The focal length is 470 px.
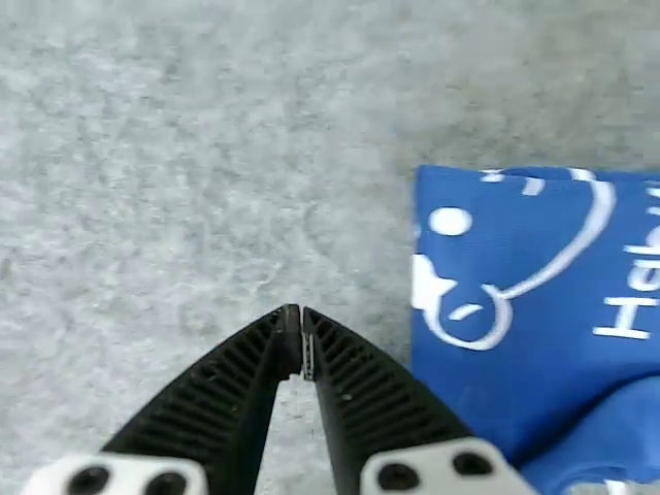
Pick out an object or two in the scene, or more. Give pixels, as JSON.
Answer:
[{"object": "blue shirt", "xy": [536, 299]}]

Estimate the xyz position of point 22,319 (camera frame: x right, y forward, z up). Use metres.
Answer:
(-0.120, 0.191, -0.031)

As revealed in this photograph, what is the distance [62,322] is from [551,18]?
218mm

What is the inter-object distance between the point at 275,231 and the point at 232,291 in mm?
31

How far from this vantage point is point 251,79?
0.167 meters

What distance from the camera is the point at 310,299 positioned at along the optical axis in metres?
0.193

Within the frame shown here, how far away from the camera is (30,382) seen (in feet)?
0.656

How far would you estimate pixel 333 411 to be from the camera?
0.301 feet

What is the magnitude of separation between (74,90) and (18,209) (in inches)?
2.01

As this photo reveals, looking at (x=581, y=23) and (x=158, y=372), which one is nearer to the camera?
(x=581, y=23)

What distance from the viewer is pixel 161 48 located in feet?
0.535

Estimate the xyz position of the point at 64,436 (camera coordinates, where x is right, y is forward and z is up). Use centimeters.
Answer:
(-11.2, 20.9, -8.6)

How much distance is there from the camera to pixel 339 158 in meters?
0.176

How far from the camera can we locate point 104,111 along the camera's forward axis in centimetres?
16.8

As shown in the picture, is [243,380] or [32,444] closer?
[243,380]

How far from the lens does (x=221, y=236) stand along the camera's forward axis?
183mm

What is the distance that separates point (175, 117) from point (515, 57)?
12.4 cm

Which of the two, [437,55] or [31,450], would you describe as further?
[31,450]
